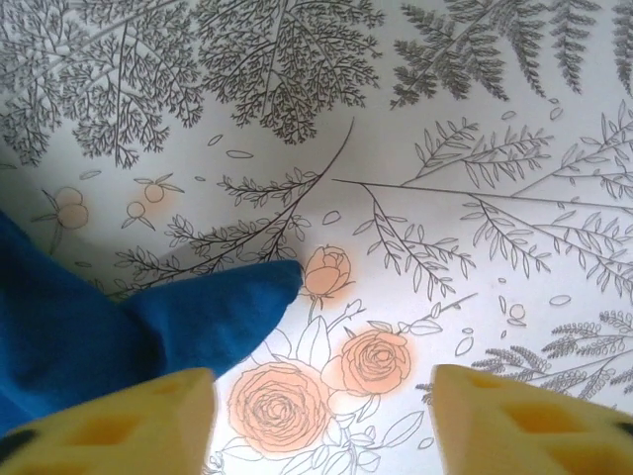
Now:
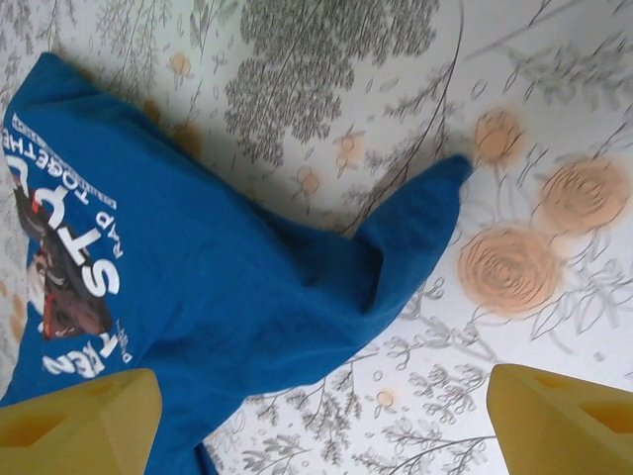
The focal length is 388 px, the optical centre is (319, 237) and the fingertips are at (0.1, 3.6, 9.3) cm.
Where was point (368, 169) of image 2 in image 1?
[169, 237]
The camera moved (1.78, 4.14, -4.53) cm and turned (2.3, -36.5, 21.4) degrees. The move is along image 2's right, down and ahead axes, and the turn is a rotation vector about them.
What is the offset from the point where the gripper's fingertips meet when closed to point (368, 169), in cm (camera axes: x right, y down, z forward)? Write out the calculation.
In image 1: (169, 237)
Lens distortion: small
With the camera's turn undone = (169, 237) rotated by (-2.3, 36.5, -21.4) degrees = (433, 259)
Shift in y = 259 - 169 = 90 px
Pixels from centre = 259 - 237 = 22 px
Depth = (focal length · move down - pixels from centre · move ahead) / shift = (388 · 4.14 - 22 · (-4.53)) / 90 = (1606.32 - (-99.66)) / 90 = 1705.98 / 90 = 19.0 cm
Right of the camera = (x - centre x) · depth / focal length = (368 - 319) · 19.0 / 388 = 2.4 cm
Down from the camera = (y - centre y) · depth / focal length = (169 - 237) · 19.0 / 388 = -3.3 cm
From the fingertips = (right, down, depth) - fingertips = (2.4, -3.3, 19.0) - (0.1, 3.6, 9.3) = (2.3, -6.9, 9.7) cm
Is that point where the fingertips would close? no
